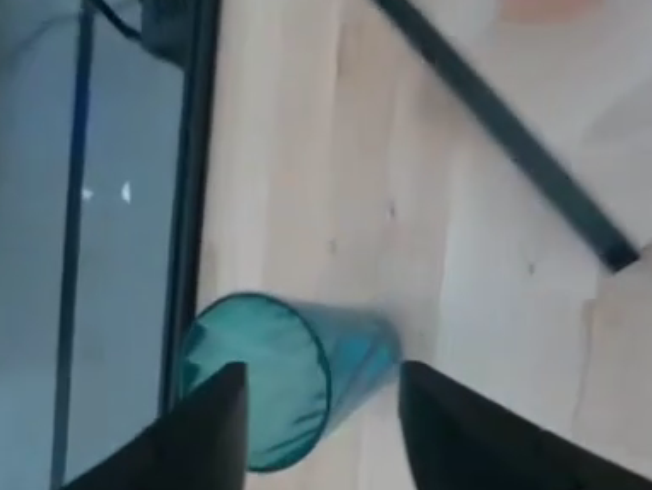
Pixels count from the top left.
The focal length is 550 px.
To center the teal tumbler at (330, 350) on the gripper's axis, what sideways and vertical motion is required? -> 0.016 m to the right, 0.063 m down
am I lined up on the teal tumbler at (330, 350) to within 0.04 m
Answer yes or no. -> no
